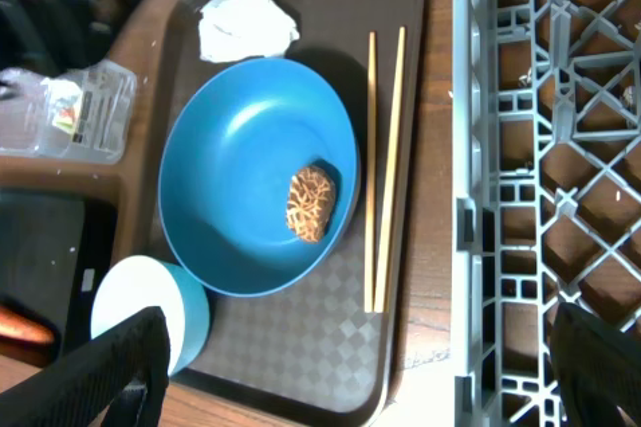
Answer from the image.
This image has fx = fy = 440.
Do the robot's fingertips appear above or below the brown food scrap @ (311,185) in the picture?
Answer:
Below.
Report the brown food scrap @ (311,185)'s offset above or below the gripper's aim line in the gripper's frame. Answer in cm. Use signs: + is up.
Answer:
-8.3
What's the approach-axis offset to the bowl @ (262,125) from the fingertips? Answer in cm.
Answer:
33.7
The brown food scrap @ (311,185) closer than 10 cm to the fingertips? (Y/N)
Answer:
N.
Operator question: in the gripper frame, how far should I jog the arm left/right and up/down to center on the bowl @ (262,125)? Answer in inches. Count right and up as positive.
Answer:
-4.0, -2.1
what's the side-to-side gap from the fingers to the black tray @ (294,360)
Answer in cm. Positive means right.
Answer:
-6.2
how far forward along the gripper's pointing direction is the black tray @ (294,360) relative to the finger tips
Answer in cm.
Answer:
20.7
